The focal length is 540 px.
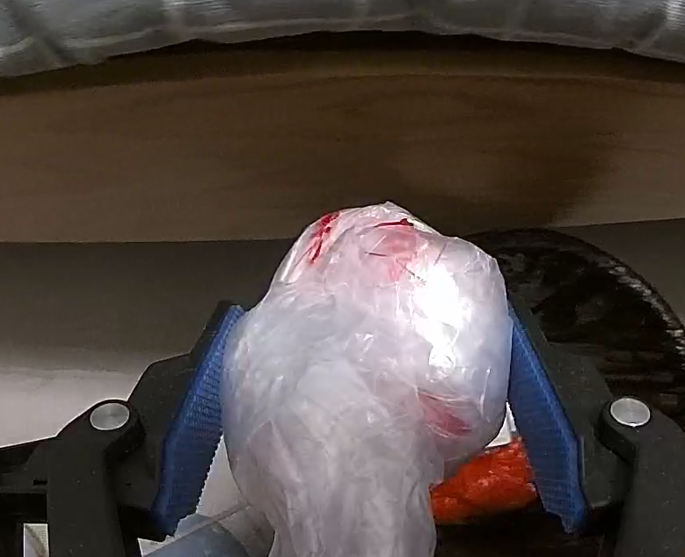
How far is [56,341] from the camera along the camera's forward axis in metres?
0.553

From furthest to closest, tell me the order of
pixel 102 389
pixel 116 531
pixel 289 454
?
pixel 102 389
pixel 289 454
pixel 116 531

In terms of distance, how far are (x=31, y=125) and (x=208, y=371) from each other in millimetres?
164

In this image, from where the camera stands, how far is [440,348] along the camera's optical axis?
9.3 cm

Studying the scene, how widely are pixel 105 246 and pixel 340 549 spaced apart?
0.577m

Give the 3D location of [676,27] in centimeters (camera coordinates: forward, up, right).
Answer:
(12.9, 7.2, 10.3)

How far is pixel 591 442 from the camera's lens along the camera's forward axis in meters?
0.073

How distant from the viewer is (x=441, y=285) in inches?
3.82

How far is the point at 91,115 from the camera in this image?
0.626ft

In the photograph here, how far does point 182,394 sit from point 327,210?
215 mm

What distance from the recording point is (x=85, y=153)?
8.59 inches

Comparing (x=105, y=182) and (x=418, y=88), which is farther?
(x=105, y=182)

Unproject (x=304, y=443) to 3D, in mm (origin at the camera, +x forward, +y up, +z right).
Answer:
(81, -25, -6)

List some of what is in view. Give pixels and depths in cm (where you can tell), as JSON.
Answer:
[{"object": "black-lined trash bin", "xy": [645, 318], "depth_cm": 33.8}, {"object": "crumpled clear plastic bag", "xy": [362, 423]}]

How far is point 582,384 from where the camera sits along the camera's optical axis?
8.5 centimetres

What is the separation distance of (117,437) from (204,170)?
186 millimetres

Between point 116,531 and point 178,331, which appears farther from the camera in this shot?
point 178,331

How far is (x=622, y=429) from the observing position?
2.80 inches
